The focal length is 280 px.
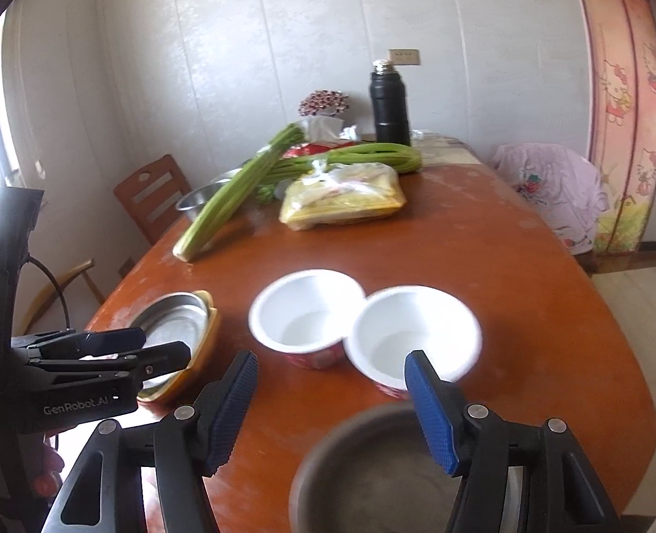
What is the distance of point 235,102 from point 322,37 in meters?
0.47

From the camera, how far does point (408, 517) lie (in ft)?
0.45

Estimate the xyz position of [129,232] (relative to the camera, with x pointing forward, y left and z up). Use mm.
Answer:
(1182, 1002, 184)

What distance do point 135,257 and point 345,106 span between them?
3.956 ft

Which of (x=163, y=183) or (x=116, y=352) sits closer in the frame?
(x=116, y=352)

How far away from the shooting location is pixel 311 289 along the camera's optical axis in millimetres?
308

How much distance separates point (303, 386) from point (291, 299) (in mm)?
96

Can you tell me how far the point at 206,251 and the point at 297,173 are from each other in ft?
0.85

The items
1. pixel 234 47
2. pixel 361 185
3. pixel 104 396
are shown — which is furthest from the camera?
pixel 234 47

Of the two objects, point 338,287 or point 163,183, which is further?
point 163,183

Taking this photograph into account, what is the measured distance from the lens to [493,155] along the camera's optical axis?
1075 mm

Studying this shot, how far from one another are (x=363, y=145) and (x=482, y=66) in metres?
0.82

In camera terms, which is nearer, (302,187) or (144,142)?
(302,187)

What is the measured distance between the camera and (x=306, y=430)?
0.705ft

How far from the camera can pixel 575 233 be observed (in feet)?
2.74

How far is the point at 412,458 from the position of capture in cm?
17.3

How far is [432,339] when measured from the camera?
0.25 meters

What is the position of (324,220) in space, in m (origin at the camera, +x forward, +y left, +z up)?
(0.472, 0.006, 0.077)

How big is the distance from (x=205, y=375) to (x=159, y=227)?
1.06 meters

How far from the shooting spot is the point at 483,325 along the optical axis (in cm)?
26.9

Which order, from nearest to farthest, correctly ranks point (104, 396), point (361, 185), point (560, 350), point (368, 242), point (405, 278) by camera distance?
point (104, 396) < point (560, 350) < point (405, 278) < point (368, 242) < point (361, 185)

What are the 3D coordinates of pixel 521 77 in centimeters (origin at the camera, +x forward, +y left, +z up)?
(82.9, -83.9, 85.0)

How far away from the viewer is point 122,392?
0.307 feet
